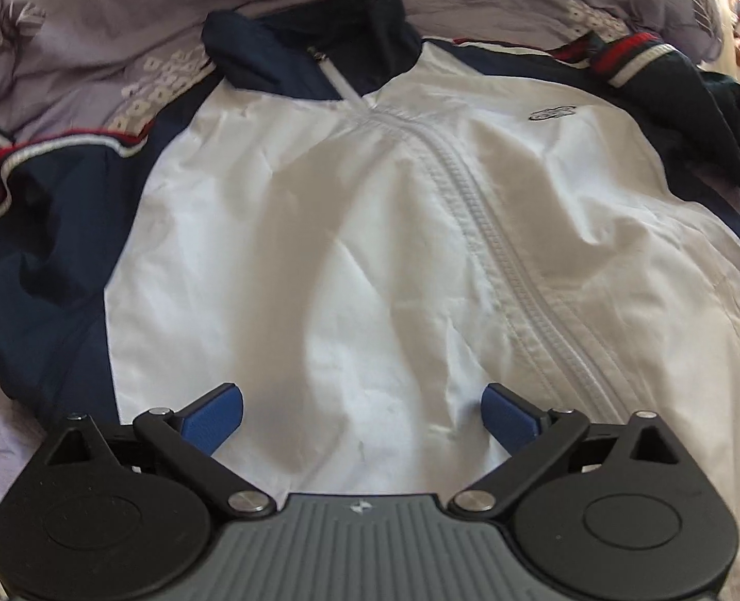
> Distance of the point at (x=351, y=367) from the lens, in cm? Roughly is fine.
15 cm.
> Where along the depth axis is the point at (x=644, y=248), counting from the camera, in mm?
147 mm.
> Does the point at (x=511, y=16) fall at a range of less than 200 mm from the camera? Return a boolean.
False
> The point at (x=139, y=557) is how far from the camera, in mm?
41 mm.
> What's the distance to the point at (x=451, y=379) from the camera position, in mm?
142 mm.
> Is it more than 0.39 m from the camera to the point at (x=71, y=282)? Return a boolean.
False
